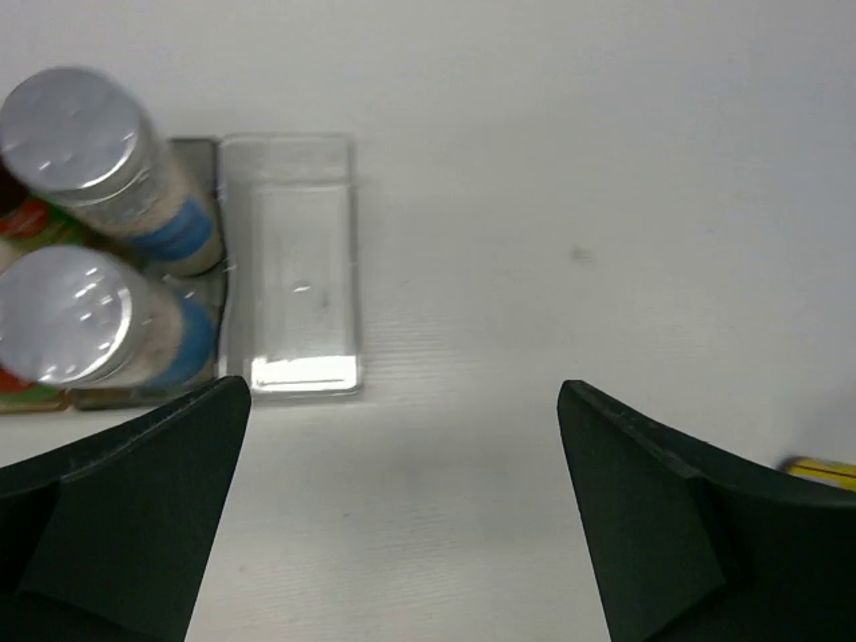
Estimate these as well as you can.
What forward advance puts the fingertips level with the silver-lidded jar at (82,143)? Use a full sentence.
Looking down the gripper's axis, the fingertips are behind the silver-lidded jar at (82,143) by 11.5 centimetres.
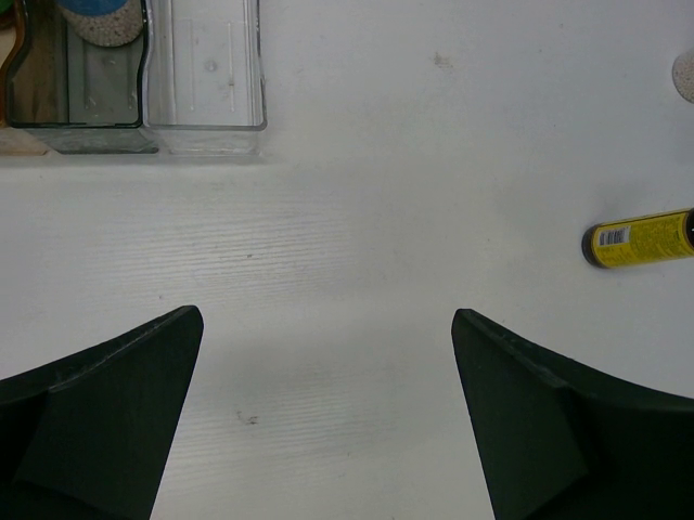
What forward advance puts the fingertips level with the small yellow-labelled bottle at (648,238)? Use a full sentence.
Looking down the gripper's axis, the fingertips are behind the small yellow-labelled bottle at (648,238) by 14.7 centimetres.
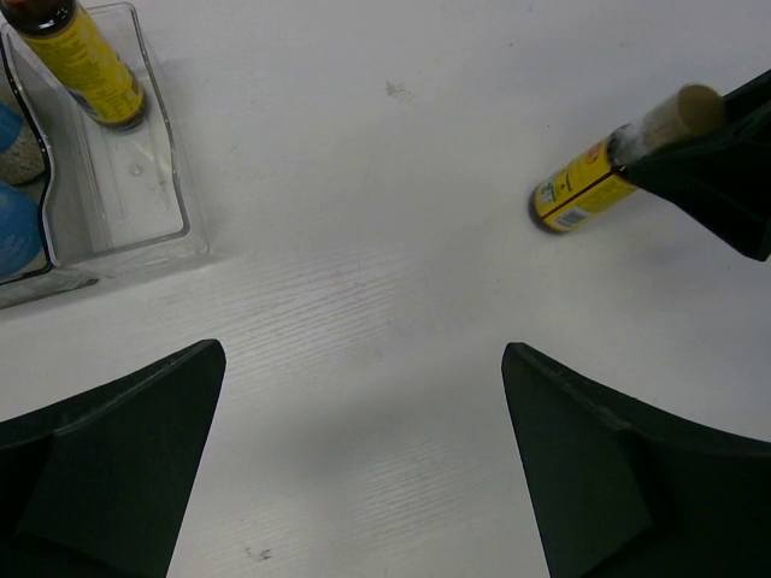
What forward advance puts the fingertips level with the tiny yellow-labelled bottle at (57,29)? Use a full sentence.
Looking down the gripper's axis, the fingertips are behind the tiny yellow-labelled bottle at (57,29) by 18.5 centimetres.
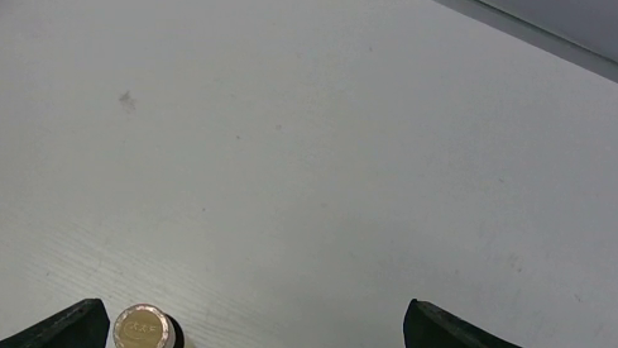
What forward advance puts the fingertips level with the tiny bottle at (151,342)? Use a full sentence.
Looking down the gripper's axis, the fingertips are behind the tiny bottle at (151,342) by 3.8 centimetres.
